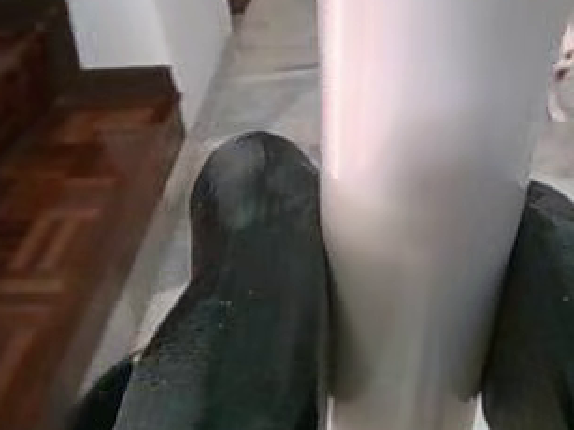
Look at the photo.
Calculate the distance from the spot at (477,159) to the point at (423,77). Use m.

approx. 0.010 metres

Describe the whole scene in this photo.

A smooth, shiny, whitish-grey cylindrical object stands upright between two dark gripper fingers and runs out of the top of the view. On the left is a reddish-brown wooden surface with a parquet-like pattern, next to a white wall or panel. A grey floor is visible behind, and the picture is somewhat blurry.

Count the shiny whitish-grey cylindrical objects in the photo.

Just one

